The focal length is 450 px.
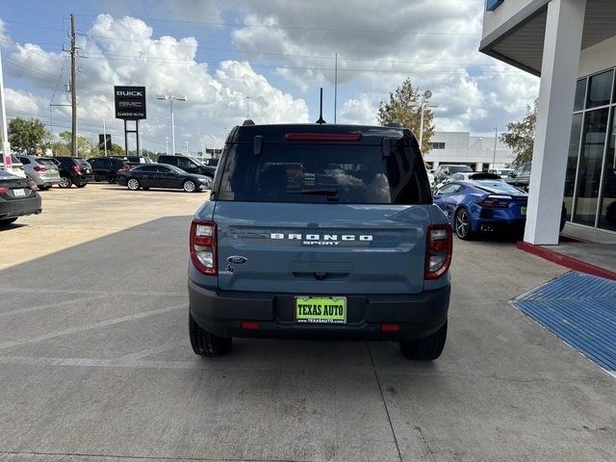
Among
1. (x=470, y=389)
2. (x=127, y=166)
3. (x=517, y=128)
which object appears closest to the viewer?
(x=470, y=389)

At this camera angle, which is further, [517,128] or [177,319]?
[517,128]

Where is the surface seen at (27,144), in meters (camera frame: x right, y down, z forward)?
(-36.57, -11.23, 58.47)

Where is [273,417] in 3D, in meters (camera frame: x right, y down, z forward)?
(-0.23, 1.25, 3.02)

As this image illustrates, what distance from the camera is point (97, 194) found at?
812 inches

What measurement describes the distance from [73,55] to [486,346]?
36.9 m

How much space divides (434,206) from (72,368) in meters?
3.17

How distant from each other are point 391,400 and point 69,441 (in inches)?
83.6

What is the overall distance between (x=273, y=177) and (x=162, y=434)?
183 centimetres

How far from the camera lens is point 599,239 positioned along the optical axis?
959cm

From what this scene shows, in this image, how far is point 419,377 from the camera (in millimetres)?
3619

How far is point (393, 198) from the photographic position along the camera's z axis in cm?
314

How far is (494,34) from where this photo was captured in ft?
35.0

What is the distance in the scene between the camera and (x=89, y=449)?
266 centimetres

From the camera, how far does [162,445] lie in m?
2.71

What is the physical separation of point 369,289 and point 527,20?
8.89 m

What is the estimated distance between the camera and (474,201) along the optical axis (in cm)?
963

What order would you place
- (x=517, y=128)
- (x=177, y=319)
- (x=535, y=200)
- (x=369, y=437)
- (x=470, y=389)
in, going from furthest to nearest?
(x=517, y=128) > (x=535, y=200) > (x=177, y=319) > (x=470, y=389) > (x=369, y=437)

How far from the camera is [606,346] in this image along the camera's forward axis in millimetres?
4320

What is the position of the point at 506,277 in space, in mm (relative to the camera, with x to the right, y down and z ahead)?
(3034, 713, 6848)

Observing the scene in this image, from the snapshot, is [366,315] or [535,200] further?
[535,200]

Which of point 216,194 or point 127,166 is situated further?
point 127,166

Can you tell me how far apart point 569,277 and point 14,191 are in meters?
10.9
